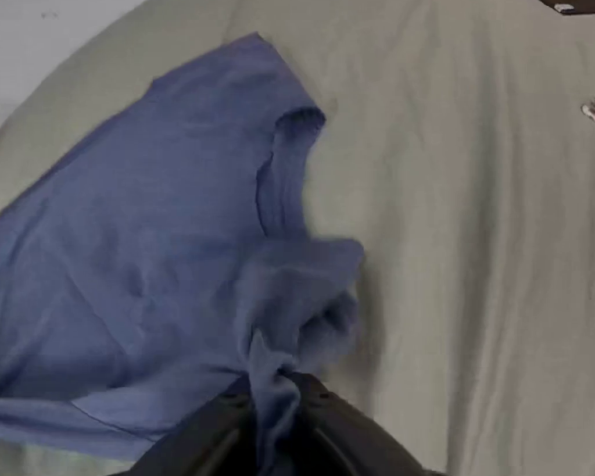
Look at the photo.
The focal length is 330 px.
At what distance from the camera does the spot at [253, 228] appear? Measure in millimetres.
267 mm
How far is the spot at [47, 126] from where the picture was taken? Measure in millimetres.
634 mm
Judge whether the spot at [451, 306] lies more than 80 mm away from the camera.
yes
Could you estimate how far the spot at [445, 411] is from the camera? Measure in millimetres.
172 mm
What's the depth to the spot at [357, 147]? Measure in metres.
0.267 m
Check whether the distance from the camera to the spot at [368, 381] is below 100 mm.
no
